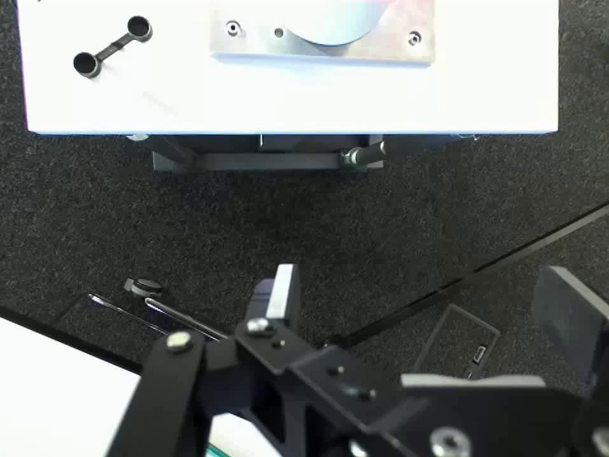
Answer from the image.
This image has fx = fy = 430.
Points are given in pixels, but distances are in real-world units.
distance from the spot at (x=143, y=162) to the spot at (x=254, y=251): 37.7 cm.
measured distance the spot at (x=145, y=74) to the spot at (x=578, y=219): 126.9 cm.
the spot at (x=143, y=162) depth value: 118.0 cm.
nearest pick (the spot at (x=578, y=219), the spot at (x=145, y=74)): The spot at (x=145, y=74).
the spot at (x=77, y=310) camera distance: 117.8 cm.
